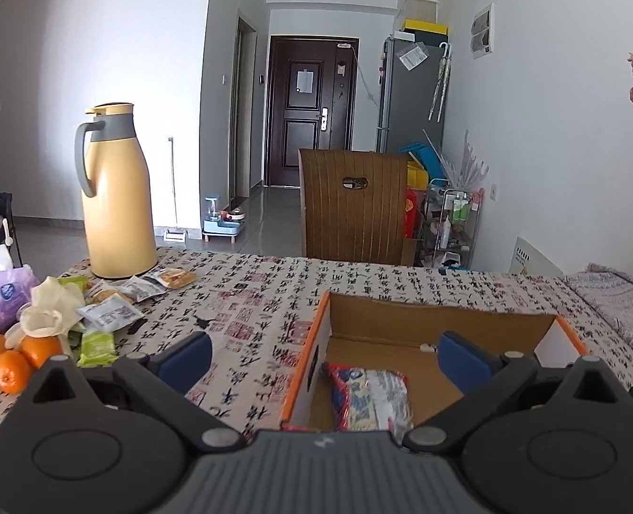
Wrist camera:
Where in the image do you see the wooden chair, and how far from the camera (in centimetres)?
(356, 210), 118.8 centimeters
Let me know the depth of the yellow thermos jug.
52.3 centimeters
